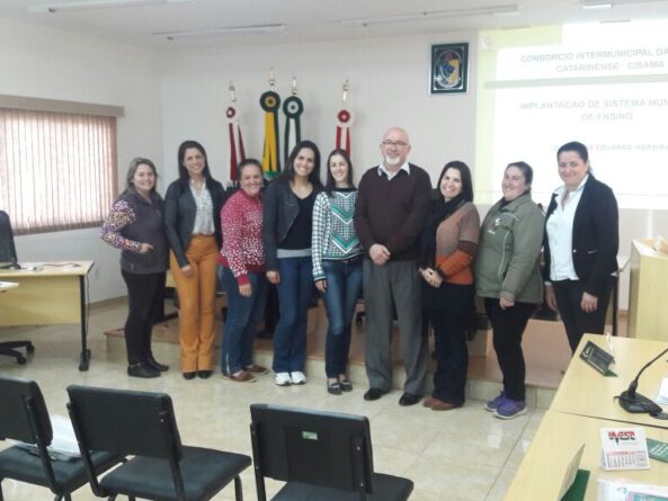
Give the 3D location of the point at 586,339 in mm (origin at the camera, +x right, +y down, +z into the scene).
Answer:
(1013, 357, 2620)

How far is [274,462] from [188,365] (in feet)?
8.55

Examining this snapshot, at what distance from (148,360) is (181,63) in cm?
372

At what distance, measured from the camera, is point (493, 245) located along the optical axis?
340cm

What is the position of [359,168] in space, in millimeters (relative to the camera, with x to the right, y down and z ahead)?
(251, -793, 6355)

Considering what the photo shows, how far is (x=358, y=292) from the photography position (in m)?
3.80

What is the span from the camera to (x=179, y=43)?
660cm

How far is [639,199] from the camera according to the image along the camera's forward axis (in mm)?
5338

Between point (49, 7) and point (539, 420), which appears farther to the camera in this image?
point (49, 7)

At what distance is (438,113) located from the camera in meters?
5.93

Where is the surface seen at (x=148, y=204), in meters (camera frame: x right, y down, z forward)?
(-1.16, -0.29, 4.16)

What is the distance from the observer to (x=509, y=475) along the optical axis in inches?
115

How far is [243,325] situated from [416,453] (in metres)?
1.47

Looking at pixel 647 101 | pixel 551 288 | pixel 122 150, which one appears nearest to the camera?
pixel 551 288

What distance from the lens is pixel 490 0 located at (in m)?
4.73

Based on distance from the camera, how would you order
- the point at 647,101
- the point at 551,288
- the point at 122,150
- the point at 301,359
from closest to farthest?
the point at 551,288
the point at 301,359
the point at 647,101
the point at 122,150

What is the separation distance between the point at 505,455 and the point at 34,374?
123 inches

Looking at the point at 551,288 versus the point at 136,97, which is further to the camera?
the point at 136,97

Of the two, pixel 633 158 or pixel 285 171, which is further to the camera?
pixel 633 158

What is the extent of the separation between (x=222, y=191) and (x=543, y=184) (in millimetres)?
2832

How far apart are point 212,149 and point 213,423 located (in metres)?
4.00

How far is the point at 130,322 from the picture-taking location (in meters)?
4.29

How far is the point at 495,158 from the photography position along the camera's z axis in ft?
18.9
